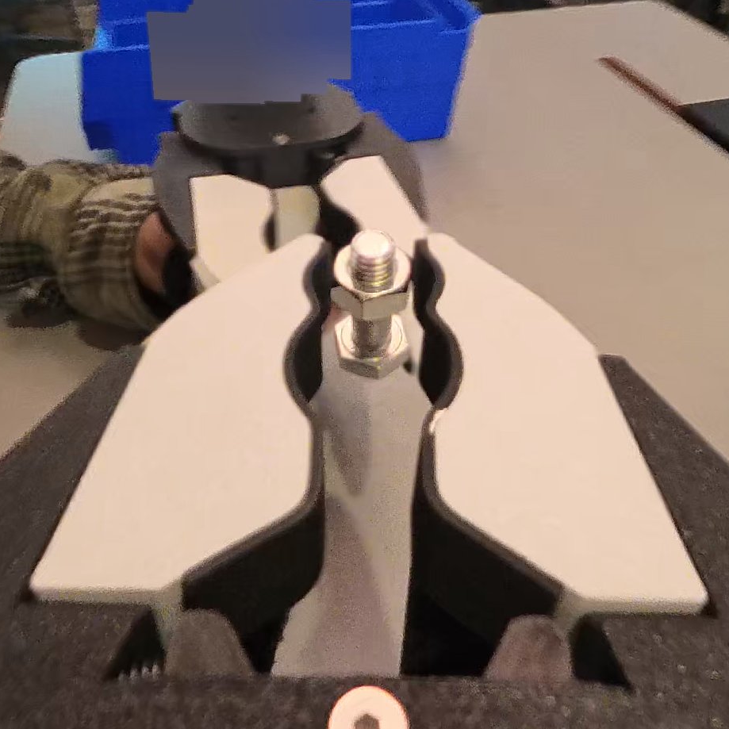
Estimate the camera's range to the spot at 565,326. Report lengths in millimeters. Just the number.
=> 100
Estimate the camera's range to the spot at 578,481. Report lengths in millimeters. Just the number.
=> 77
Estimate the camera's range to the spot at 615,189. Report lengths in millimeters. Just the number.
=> 475
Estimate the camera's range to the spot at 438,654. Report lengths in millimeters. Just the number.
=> 259
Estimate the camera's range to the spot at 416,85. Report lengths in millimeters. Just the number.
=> 473
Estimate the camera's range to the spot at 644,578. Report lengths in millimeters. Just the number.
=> 67
